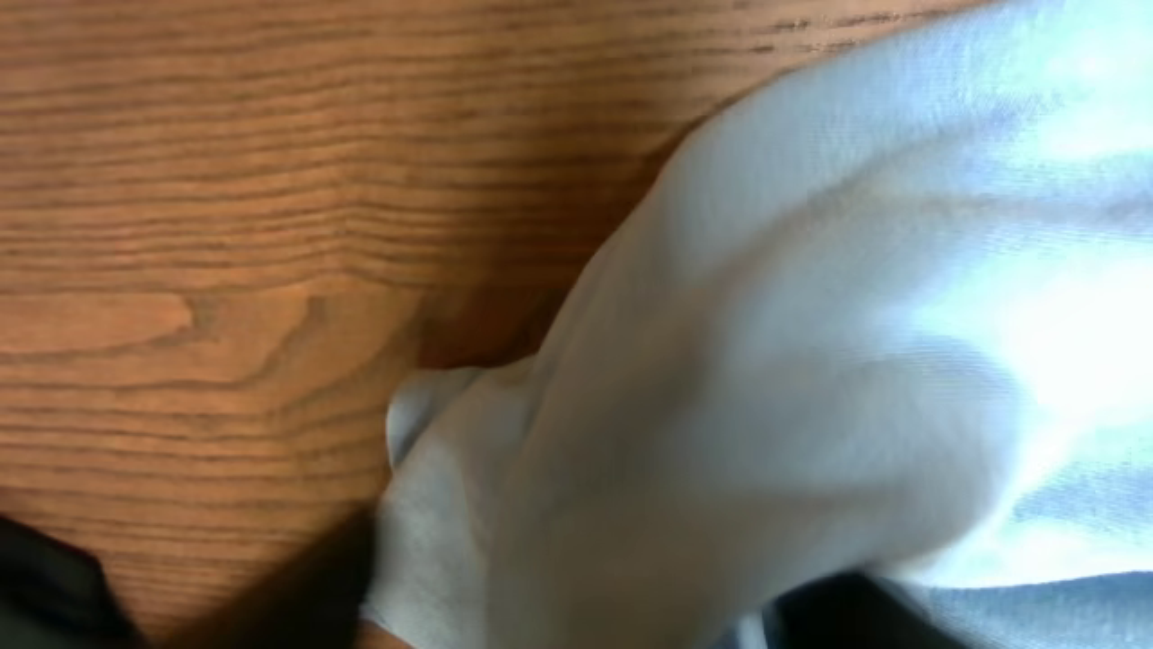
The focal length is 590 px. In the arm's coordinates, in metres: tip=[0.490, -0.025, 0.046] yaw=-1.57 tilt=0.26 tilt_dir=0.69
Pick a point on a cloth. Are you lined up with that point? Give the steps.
Cloth: pixel (831, 390)
Where the gripper would land: (609, 413)
Offset right in the image: about 0.041 m
Offset up in the image: about 0.023 m
Image right, in the arm's axes = (cos(yaw), sin(yaw)) = (cos(-1.57), sin(-1.57)) = (0.001, -1.000)
Image up, in the arm's axes = (-sin(yaw), cos(yaw)) = (1.000, 0.001)
Move = offset right * image right + offset up * image up = 0.041 * (0.001, -1.000) + 0.023 * (1.000, 0.001) = (0.023, -0.041) m
Target = tip + move = (0.490, -0.025) + (0.023, -0.041) = (0.513, -0.066) m
Distance to move = sqrt(0.023^2 + (-0.041)^2) = 0.047 m
Lined up (within 0.02 m)? 0.047 >= 0.02, so no
